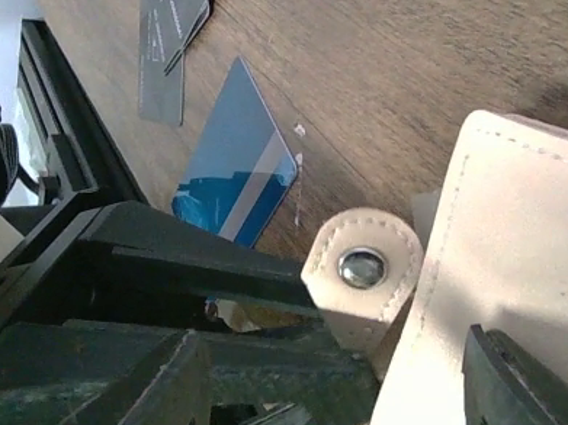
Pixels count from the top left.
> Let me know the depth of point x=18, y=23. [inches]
21.9 in
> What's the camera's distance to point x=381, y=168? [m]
0.138 m
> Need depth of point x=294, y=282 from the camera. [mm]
133 mm
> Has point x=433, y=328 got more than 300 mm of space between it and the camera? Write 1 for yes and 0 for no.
0
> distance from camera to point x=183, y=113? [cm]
23.7 cm
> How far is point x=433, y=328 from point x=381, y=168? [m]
0.046 m
